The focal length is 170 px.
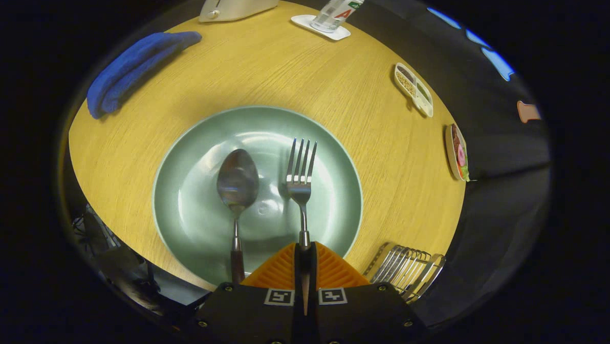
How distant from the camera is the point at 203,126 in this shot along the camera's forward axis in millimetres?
119

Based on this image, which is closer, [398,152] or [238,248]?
[238,248]

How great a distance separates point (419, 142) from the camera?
0.947ft

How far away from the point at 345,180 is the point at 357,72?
23.0 cm

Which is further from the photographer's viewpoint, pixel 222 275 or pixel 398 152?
pixel 398 152

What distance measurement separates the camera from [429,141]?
31.2 centimetres

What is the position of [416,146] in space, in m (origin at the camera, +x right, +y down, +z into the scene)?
(0.223, -0.061, 0.280)

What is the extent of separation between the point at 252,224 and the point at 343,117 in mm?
183

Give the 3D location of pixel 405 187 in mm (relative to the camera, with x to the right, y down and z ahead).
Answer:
(169, 28, 248)

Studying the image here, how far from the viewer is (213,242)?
125 mm

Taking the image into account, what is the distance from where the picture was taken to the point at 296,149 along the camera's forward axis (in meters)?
0.163

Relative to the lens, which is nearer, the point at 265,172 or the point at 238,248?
the point at 238,248

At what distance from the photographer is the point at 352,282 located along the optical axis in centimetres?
7.4

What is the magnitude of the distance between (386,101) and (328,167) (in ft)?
0.684

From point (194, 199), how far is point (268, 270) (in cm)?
9.6

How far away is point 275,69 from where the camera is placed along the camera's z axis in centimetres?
18.0

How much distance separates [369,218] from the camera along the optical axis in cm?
20.7

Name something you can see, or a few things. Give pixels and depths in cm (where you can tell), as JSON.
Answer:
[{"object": "steel spoon", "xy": [237, 186]}, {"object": "glossy green plate", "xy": [190, 214], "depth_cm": 12.1}, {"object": "wire cutlery holder", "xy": [408, 268]}, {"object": "fork", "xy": [301, 178], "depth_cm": 15.0}]
